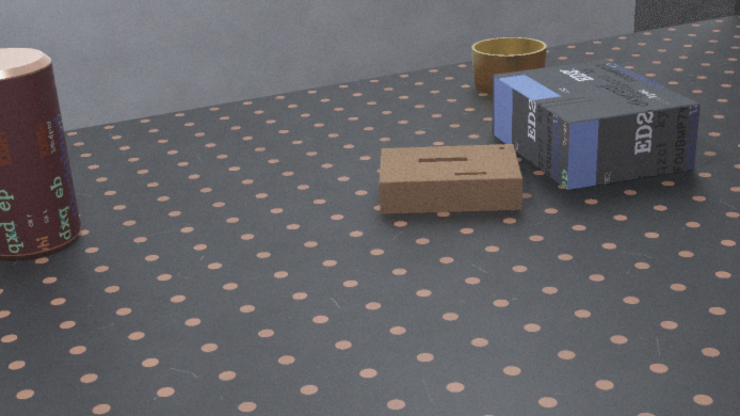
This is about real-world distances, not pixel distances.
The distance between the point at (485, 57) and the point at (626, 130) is 9.3 inches.
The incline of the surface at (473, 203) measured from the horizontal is 90°.
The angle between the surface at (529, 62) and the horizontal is 87°.
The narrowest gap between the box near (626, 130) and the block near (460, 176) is 0.8 inches.
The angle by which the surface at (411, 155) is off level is 0°.
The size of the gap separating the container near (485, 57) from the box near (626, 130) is 3.5 inches.
